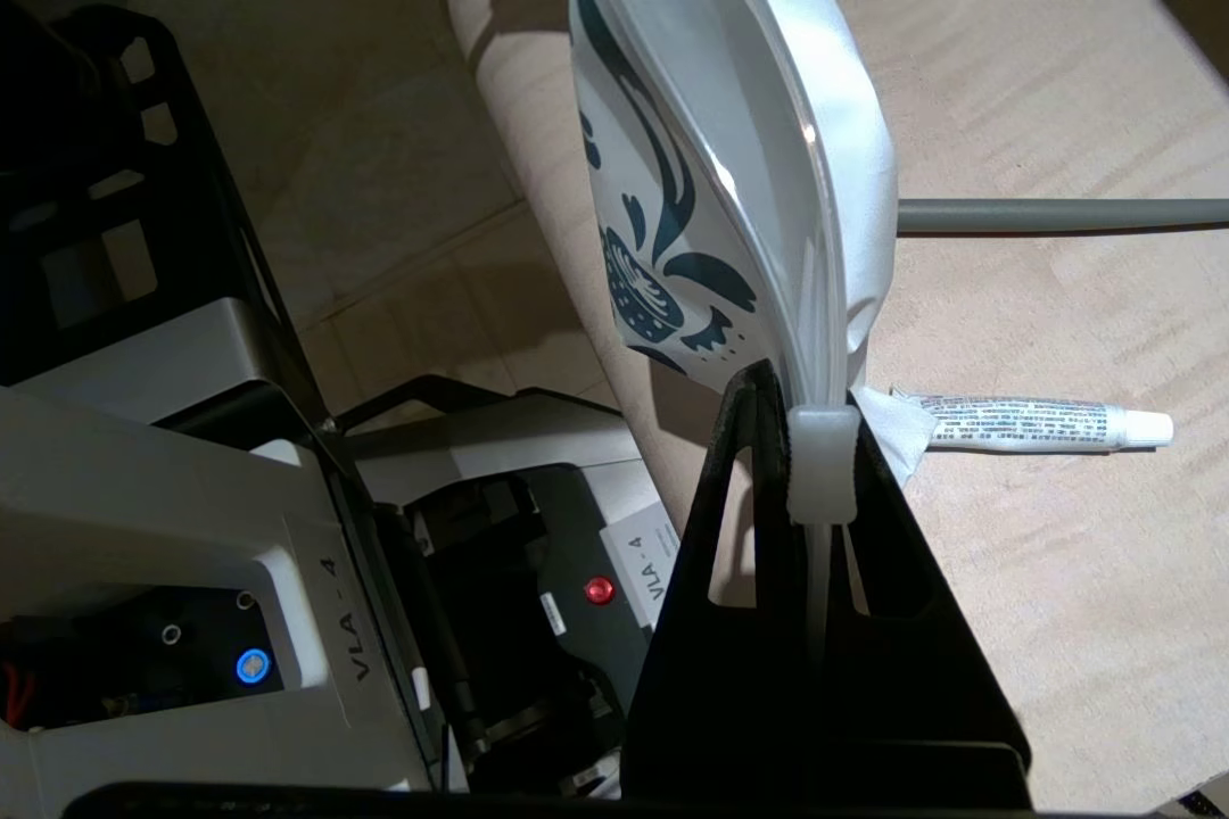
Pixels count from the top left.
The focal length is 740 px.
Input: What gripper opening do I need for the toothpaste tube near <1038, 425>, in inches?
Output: 0.6 in
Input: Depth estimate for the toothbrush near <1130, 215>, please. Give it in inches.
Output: 8.4 in
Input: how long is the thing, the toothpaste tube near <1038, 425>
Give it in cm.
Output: 6.3 cm
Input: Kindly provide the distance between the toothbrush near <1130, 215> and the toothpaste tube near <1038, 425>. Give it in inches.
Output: 2.8 in
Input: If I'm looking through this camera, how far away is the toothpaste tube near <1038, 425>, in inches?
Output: 7.8 in
